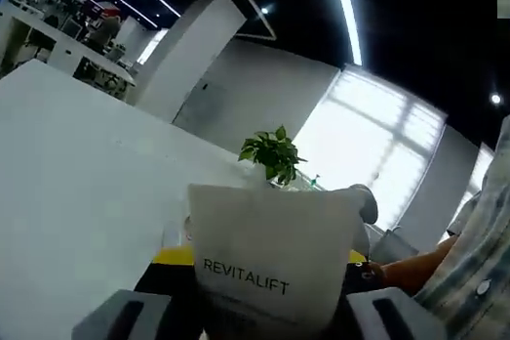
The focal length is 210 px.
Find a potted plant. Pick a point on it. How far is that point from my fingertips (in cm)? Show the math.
Where the fingertips would meet: at (252, 230), depth ≈ 12.4 cm
Potted plant: at (273, 150), depth ≈ 116.5 cm
Forward = object depth - fingertip depth = 116.5 - 12.4 = 104.1 cm
Right of the fingertips ≈ 9.9 cm
Down from the fingertips ≈ -5.2 cm
Straight-line distance = sqrt(forward^2 + right^2 + down^2) = sqrt(104.1^2 + 9.9^2 + (-5.2)^2) = 104.7 cm
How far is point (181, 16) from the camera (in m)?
2.514
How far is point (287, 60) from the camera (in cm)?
317.5
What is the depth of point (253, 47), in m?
3.551
